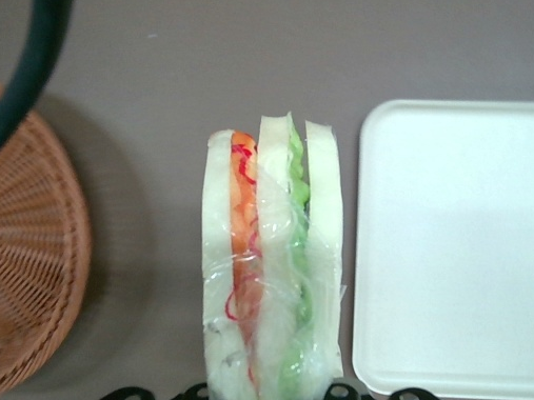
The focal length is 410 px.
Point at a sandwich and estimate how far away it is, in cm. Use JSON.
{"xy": [273, 296], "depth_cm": 11.5}
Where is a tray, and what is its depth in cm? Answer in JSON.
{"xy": [500, 256], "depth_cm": 36.6}
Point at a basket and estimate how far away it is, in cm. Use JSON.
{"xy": [22, 266], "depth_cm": 37.5}
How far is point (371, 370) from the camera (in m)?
0.379
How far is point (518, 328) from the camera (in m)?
0.371
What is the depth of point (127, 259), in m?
0.386
